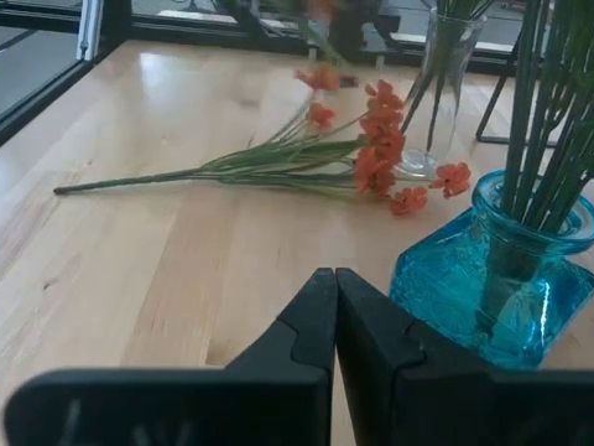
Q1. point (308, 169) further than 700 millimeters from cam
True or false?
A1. False.

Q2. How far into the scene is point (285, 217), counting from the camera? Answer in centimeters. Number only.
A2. 32.8

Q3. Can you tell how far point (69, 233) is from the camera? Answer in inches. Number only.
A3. 11.5

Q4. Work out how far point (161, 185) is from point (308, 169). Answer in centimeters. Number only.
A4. 13.1

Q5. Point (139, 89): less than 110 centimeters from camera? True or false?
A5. True.

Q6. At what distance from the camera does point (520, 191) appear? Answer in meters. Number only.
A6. 0.146

